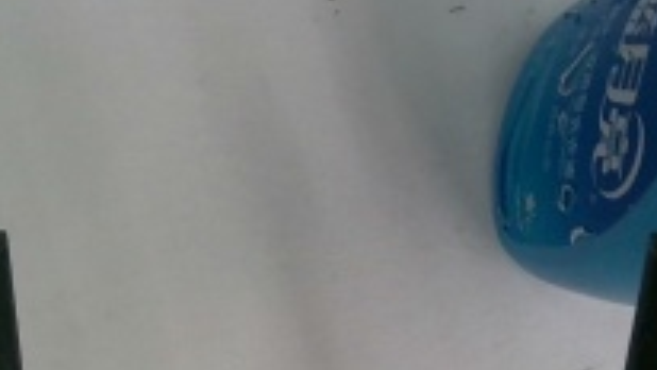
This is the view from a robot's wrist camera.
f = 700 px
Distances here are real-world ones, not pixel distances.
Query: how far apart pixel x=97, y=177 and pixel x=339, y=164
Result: 7.9 centimeters
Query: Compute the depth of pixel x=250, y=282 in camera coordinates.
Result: 22.5 centimeters
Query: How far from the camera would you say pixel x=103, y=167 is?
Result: 22.1 centimeters
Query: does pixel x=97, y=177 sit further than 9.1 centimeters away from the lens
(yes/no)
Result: Yes
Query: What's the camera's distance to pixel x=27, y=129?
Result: 21.9 centimeters
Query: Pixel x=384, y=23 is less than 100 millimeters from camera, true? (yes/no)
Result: No
